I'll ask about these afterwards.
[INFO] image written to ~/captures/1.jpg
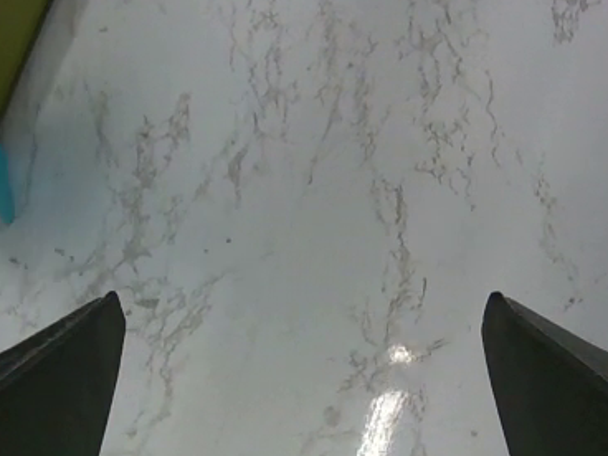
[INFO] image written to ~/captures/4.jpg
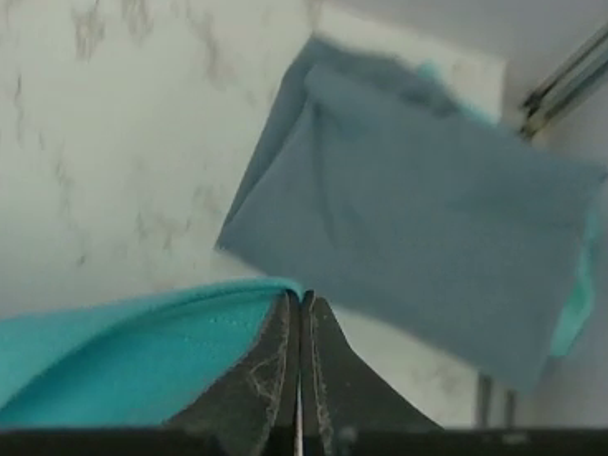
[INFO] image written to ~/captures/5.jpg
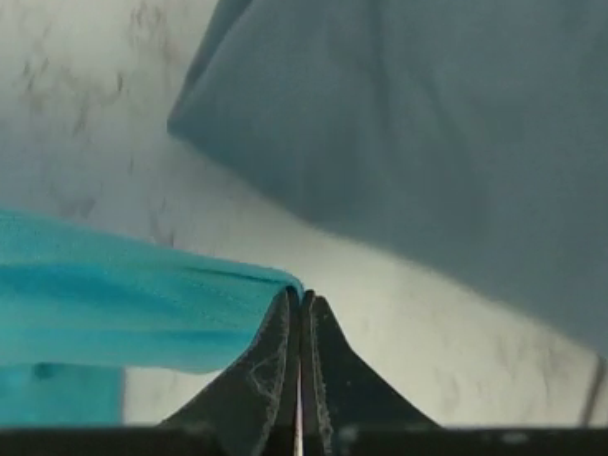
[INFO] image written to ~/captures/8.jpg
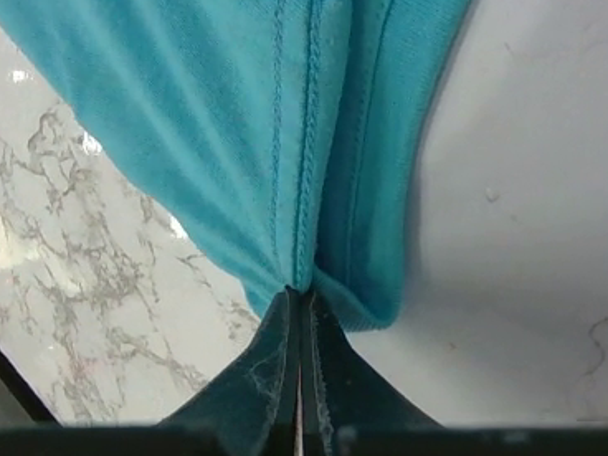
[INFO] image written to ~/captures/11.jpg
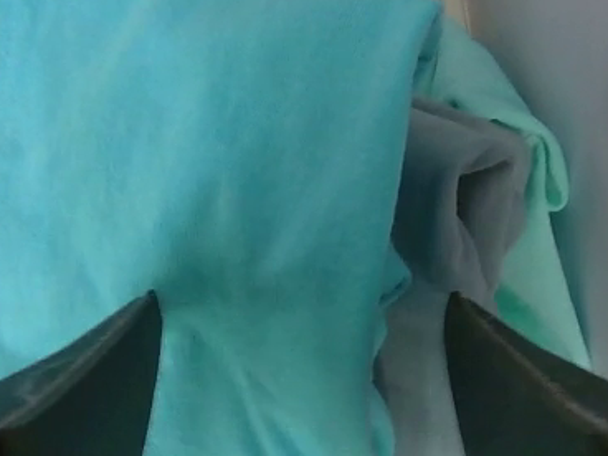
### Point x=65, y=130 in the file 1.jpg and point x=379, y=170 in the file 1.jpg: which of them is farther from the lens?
Point x=65, y=130 in the file 1.jpg.

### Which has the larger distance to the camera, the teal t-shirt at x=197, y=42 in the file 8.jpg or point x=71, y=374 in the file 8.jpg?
Point x=71, y=374 in the file 8.jpg.

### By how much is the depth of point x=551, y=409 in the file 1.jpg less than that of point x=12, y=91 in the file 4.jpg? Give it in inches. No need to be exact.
15 inches.

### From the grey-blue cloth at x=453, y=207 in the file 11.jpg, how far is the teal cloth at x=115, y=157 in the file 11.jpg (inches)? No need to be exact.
3 inches.

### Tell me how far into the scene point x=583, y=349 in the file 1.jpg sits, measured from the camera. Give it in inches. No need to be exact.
4 inches.

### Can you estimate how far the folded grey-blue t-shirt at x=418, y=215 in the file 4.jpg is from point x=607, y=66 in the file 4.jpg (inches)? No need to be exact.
10 inches.

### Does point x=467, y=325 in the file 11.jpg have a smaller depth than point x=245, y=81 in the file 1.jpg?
Yes.

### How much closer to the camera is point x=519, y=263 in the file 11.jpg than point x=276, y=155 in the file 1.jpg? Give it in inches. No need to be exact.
12 inches.

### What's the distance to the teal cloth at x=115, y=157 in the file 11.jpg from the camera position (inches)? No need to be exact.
6 inches.

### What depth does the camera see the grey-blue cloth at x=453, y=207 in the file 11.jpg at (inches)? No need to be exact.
6 inches.

